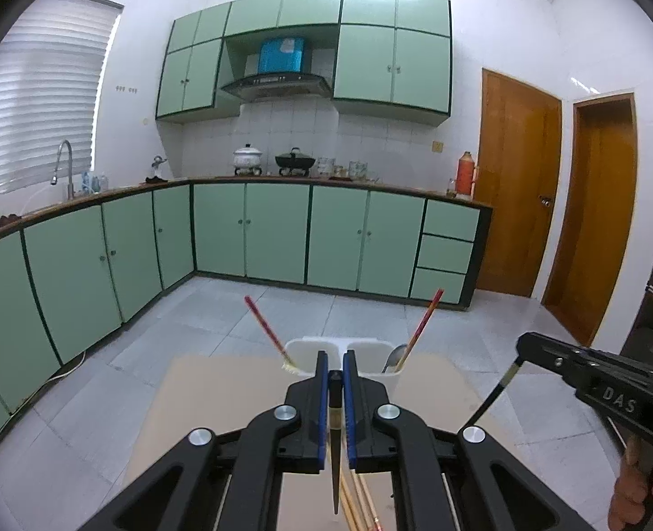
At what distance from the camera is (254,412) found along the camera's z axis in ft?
1.197

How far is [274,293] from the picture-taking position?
1.877 meters

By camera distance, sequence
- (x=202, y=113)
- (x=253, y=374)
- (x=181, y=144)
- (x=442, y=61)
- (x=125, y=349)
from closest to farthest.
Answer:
(x=253, y=374) < (x=125, y=349) < (x=442, y=61) < (x=202, y=113) < (x=181, y=144)

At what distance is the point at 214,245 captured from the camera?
1958mm

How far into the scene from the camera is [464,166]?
1638mm

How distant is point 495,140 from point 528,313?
1.475 metres

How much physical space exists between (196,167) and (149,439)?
8.422 feet

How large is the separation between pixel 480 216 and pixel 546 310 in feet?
4.246

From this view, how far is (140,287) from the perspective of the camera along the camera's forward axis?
1399 mm

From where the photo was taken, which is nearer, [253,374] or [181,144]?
[253,374]

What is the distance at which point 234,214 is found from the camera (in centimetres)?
184.8

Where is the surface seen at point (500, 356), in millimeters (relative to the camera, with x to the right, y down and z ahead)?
(1016, 510, 1302)

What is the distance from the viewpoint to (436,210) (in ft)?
5.256

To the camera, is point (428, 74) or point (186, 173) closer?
point (428, 74)

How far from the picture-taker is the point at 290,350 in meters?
0.344

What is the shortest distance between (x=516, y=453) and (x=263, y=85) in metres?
2.181

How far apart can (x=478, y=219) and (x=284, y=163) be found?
1378mm

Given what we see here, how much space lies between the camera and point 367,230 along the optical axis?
68.03 inches

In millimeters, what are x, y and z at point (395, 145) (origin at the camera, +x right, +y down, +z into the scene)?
(542, -963, 1997)

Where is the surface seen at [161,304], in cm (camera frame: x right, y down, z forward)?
(-110.1, 23.6, 158.1)

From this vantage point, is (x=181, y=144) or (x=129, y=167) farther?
(x=181, y=144)

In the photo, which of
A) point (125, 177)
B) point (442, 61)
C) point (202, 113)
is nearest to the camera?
point (442, 61)

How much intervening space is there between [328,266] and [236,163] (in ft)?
3.449
